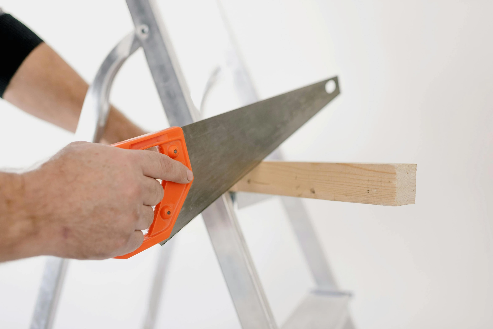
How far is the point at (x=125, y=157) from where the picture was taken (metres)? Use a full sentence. From the viewpoint of this photo, the point at (x=125, y=157) is 0.394 m away.
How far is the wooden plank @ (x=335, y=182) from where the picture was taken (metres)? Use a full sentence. From the viewpoint of this photo, the wooden plank @ (x=335, y=182) is 0.465 m away.
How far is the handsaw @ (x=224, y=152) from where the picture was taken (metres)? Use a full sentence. From the viewpoint of this photo, the handsaw @ (x=224, y=152) is 0.496 m away.
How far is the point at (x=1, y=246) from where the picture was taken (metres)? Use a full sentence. From the viewpoint of this photo, the point at (x=1, y=246) is 0.355 m away.
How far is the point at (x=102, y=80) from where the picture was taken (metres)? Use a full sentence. From the viewpoint of this photo, the point at (x=102, y=80) is 0.537 m away.
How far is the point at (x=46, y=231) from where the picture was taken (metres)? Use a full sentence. From the viewpoint of this photo, the point at (x=46, y=231) is 0.366 m away.
